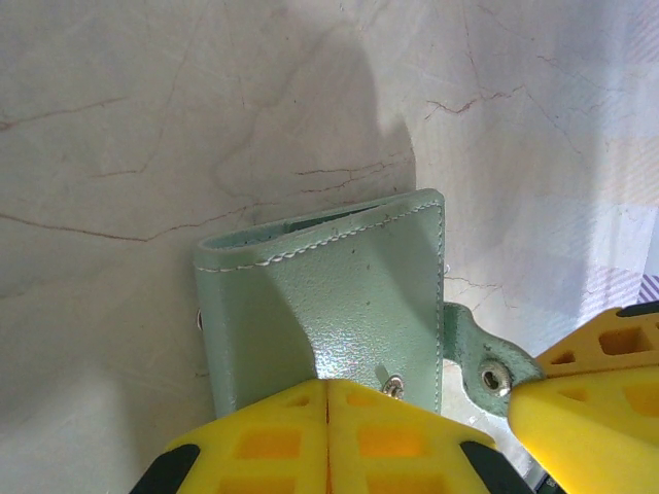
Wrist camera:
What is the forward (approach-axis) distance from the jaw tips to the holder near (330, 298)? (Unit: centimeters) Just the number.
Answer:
0.6
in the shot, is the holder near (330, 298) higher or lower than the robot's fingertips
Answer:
higher
